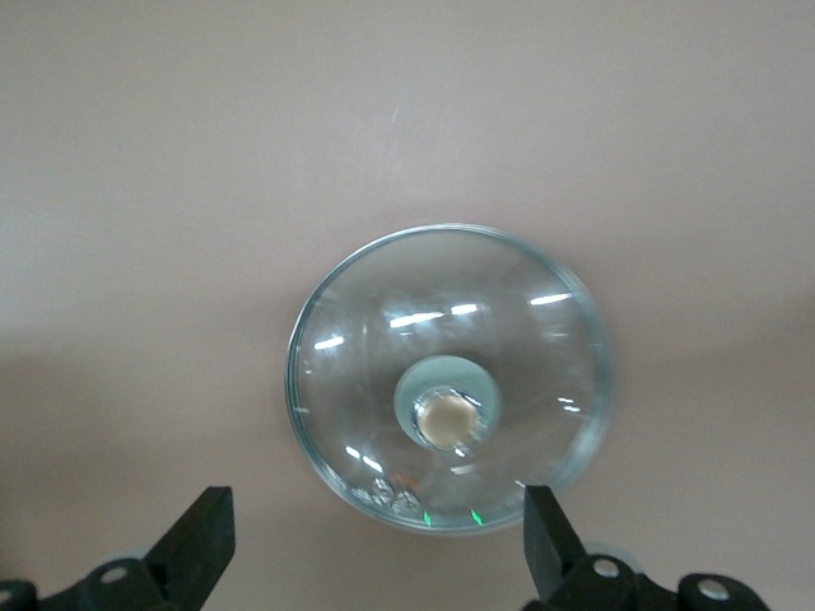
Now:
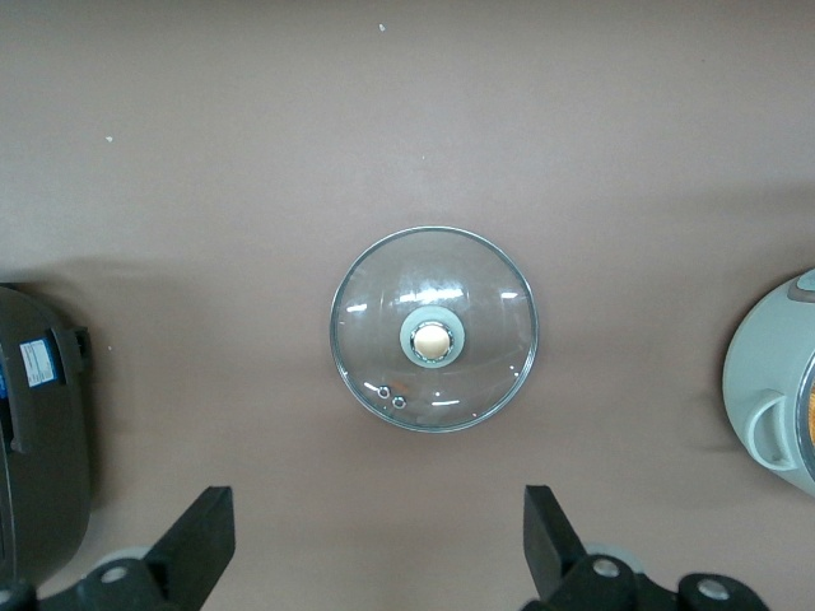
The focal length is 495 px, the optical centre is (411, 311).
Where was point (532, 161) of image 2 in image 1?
[575, 98]
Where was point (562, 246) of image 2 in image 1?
[633, 231]
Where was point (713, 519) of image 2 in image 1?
out of view
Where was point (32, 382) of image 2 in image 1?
out of view
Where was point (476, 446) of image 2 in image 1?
hidden
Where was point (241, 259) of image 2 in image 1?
[133, 314]
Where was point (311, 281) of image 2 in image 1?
[247, 335]
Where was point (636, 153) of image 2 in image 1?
[746, 62]
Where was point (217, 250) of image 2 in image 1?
[93, 305]
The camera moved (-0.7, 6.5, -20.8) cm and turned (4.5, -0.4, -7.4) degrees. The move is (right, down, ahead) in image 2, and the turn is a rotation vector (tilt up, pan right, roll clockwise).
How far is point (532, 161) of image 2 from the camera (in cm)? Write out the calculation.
Match in image 1: (575, 98)
Lens distortion: small
Corrected for the turn = (575, 98) rotated by (-4.5, 0.4, 7.4) degrees = (597, 164)
Parallax in x = 597 - 532 = 65 px
Pixels from centre = 597 - 411 = 186 px
Depth = (focal length · move right - pixels from centre · move ahead) / parallax = (495 · (-0.7) - 186 · (-20.8)) / 65 = (-346.5 - (-3868.8)) / 65 = 3522.3 / 65 = 54.2 cm
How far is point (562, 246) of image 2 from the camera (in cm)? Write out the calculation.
Match in image 1: (633, 231)
Lens distortion: small
Corrected for the turn = (633, 231) rotated by (-4.5, 0.4, 7.4) degrees = (641, 299)
Parallax in x = 641 - 562 = 79 px
Pixels from centre = 641 - 411 = 230 px
Depth = (focal length · move right - pixels from centre · move ahead) / parallax = (495 · (-0.7) - 230 · (-20.8)) / 79 = (-346.5 - (-4784)) / 79 = 4437.5 / 79 = 56.2 cm
